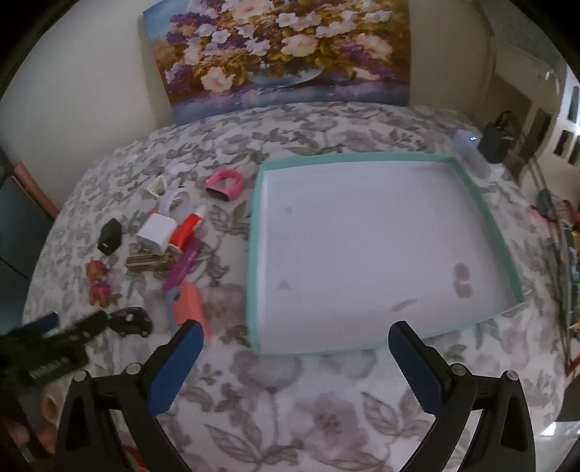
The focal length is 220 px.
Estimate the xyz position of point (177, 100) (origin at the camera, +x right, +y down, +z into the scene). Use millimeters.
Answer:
(-299, -401, 412)

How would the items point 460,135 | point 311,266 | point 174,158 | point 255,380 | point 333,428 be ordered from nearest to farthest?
point 333,428, point 255,380, point 311,266, point 460,135, point 174,158

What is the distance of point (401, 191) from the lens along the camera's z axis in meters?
0.259

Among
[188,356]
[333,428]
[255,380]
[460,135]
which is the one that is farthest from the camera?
[460,135]

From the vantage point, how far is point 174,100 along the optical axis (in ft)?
1.356

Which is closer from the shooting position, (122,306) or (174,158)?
(122,306)

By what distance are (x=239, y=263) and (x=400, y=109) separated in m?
0.465

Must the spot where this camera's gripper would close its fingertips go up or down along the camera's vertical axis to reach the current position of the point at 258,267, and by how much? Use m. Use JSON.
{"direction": "up", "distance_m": 0.025}

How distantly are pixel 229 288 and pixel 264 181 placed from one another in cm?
14.8

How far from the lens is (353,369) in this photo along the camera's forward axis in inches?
6.93

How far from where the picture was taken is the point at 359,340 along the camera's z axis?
187 mm

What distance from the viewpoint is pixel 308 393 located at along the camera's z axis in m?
0.171

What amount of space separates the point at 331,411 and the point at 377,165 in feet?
0.973

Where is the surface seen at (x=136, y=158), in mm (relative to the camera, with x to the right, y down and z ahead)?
(-409, -252, 435)

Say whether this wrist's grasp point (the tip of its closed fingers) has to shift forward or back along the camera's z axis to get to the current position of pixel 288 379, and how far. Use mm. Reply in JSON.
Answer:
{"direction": "forward", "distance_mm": 50}

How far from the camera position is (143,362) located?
0.198 metres

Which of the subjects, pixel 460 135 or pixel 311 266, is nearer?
pixel 311 266

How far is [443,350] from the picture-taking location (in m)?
0.168

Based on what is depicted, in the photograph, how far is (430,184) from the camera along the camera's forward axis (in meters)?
0.261

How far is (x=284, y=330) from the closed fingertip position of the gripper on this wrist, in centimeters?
8.0

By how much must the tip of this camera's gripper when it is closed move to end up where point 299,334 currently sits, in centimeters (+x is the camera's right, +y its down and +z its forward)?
(0.4, 3.6, 6.8)

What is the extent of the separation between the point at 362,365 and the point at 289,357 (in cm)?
6.7

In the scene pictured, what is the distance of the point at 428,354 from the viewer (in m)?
0.069

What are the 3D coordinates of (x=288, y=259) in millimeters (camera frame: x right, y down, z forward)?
(-5, 4, 235)

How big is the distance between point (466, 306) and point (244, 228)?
0.273m

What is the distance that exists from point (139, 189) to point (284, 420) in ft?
1.468

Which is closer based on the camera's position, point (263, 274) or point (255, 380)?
point (255, 380)
